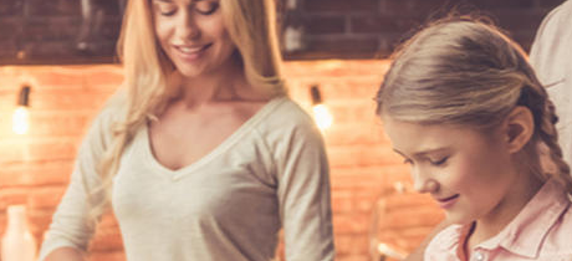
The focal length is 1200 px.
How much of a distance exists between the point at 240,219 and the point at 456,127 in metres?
0.95

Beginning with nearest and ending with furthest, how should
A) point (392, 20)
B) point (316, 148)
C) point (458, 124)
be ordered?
point (458, 124)
point (316, 148)
point (392, 20)

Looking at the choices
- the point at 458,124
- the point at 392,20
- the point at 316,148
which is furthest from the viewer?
the point at 392,20

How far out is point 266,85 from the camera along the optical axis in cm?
245

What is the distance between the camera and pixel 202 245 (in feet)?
7.59

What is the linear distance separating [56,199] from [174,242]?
1.91m

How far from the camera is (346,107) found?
14.7ft

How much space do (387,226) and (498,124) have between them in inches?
119

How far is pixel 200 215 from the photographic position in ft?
7.56

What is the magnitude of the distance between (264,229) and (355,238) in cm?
217

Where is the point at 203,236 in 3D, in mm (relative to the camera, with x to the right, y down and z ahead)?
(-159, 204, 2311)

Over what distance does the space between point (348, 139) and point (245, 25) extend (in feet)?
7.06

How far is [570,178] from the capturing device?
58.7 inches

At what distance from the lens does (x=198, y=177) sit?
2.34 metres

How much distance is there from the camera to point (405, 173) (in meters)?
4.56

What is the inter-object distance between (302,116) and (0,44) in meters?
1.90

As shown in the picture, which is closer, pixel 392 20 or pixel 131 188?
pixel 131 188

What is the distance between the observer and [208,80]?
8.23 feet

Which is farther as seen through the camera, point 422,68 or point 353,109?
point 353,109

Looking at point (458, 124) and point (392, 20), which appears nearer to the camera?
point (458, 124)

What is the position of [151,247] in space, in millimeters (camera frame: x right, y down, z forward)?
(-266, 232, 2376)

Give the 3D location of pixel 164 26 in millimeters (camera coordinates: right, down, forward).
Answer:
(-239, -205, 2399)

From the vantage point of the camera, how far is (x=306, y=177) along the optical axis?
2337mm
